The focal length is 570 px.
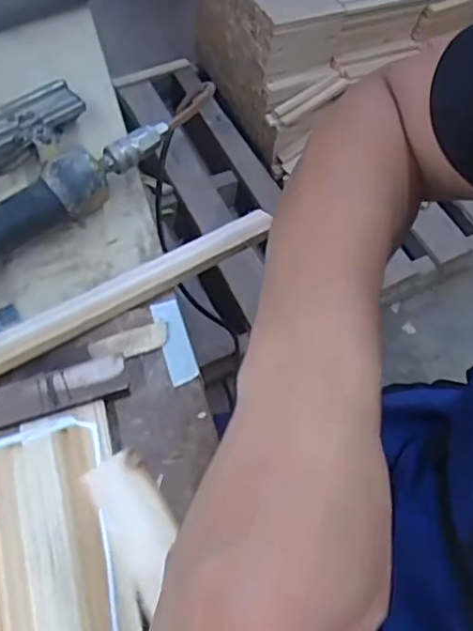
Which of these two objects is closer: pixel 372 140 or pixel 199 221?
pixel 372 140

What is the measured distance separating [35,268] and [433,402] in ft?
1.14

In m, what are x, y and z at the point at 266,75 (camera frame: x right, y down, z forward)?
(0.061, -0.493, 1.136)

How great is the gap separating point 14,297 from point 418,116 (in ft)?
1.02

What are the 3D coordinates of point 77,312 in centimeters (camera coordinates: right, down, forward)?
(-11.3, -0.4, 41.0)

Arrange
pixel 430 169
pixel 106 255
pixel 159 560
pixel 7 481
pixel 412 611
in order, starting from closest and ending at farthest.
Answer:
1. pixel 159 560
2. pixel 430 169
3. pixel 7 481
4. pixel 412 611
5. pixel 106 255

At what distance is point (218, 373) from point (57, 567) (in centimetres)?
76.7

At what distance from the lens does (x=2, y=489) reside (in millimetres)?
353

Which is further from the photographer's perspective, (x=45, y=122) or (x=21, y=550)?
(x=45, y=122)

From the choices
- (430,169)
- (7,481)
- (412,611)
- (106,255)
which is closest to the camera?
(430,169)

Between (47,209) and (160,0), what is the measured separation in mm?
1555

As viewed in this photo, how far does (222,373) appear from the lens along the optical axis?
109.8cm

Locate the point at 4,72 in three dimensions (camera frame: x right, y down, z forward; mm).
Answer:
(-226, -237, 538)

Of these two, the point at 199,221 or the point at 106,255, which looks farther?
the point at 199,221

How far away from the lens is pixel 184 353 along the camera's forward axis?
405 mm

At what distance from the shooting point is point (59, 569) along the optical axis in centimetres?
33.9

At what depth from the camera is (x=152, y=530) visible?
274 millimetres

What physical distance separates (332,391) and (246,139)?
3.827ft

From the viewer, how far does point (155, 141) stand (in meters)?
0.47

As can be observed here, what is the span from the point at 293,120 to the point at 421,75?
89.0cm

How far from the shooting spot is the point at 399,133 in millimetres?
317

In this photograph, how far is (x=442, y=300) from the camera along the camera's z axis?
1265 millimetres

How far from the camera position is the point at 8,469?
358 millimetres
